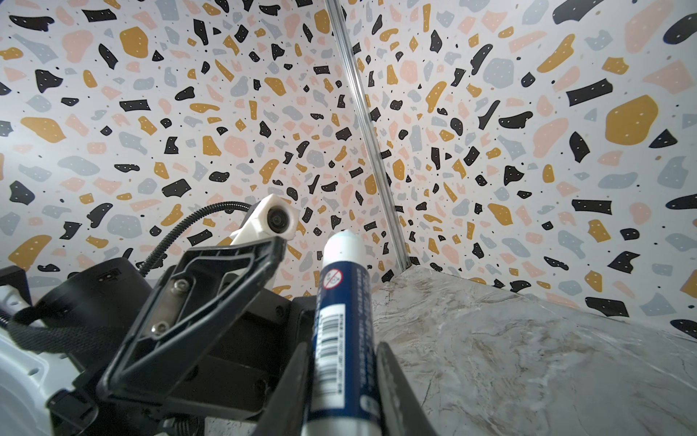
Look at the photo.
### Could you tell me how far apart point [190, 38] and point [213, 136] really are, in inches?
I get 9.2 in.

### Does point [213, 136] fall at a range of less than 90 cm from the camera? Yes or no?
yes

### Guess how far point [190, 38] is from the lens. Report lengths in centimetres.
62.8 cm.

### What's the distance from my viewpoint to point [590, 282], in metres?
0.485 m.

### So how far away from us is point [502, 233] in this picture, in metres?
I'd estimate 0.599 m.

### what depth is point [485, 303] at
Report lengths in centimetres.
59.3 cm.

